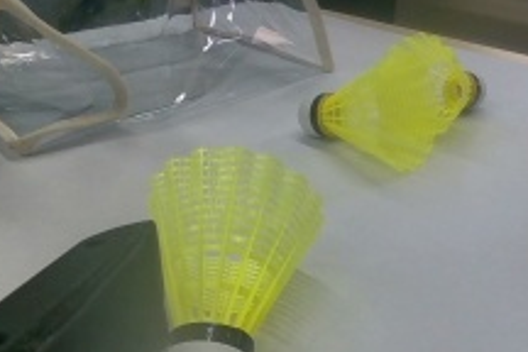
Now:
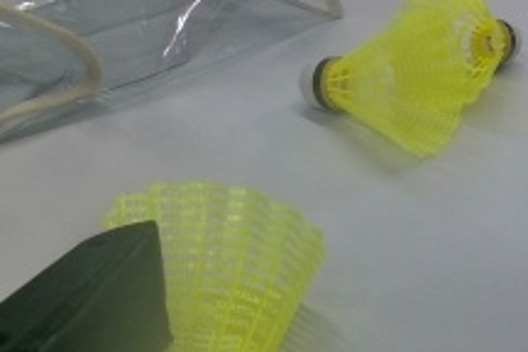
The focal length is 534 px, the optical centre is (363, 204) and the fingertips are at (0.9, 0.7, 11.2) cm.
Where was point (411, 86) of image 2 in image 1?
[393, 118]
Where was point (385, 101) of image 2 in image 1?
[370, 128]
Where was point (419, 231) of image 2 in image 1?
[399, 224]
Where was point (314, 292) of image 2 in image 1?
[311, 261]
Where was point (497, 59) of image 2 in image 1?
[464, 103]
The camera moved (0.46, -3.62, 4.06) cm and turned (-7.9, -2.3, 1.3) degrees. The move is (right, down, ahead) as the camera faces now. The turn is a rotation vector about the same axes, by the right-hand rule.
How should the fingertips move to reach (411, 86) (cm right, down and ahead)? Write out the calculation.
Same point in image 1: (393, 118)
Lens distortion: small
Without the rotation = (393, 118) rotated by (7.9, 2.3, -1.3) degrees = (413, 39)
Disparity in y = 39 - 86 = -47 px
Pixels from centre = 39 - 204 = -165 px
Depth = (focal length × move down - pixels from centre × move ahead) / disparity = (534 × (-3.62) - (-165) × 4.06) / (-47) = (-1933.08 - (-669.9)) / (-47) = -1263.18 / (-47) = 26.9 cm
Right of the camera = (x - centre x) × depth / focal length = (411 - 363) × 26.9 / 534 = 2.4 cm
Down from the camera = (y - centre y) × depth / focal length = (86 - 204) × 26.9 / 534 = -5.9 cm
Offset = (right, down, depth) - fingertips = (2.4, -5.9, 26.9) - (0.9, 0.7, 11.2) = (1.5, -6.6, 15.7) cm
Between the fingers? no
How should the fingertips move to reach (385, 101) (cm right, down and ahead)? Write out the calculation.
Same point in image 1: (370, 128)
Lens distortion: small
Without the rotation = (370, 128) rotated by (7.9, 2.3, -1.3) degrees = (389, 50)
Disparity in y = 50 - 101 = -51 px
Pixels from centre = 50 - 204 = -154 px
Depth = (focal length × move down - pixels from centre × move ahead) / disparity = (534 × (-3.62) - (-154) × 4.06) / (-51) = (-1933.08 - (-625.24)) / (-51) = -1307.84 / (-51) = 25.6 cm
Right of the camera = (x - centre x) × depth / focal length = (385 - 363) × 25.6 / 534 = 1.1 cm
Down from the camera = (y - centre y) × depth / focal length = (101 - 204) × 25.6 / 534 = -4.9 cm
Offset = (right, down, depth) - fingertips = (1.1, -4.9, 25.6) - (0.9, 0.7, 11.2) = (0.2, -5.6, 14.4) cm
Between the fingers? no
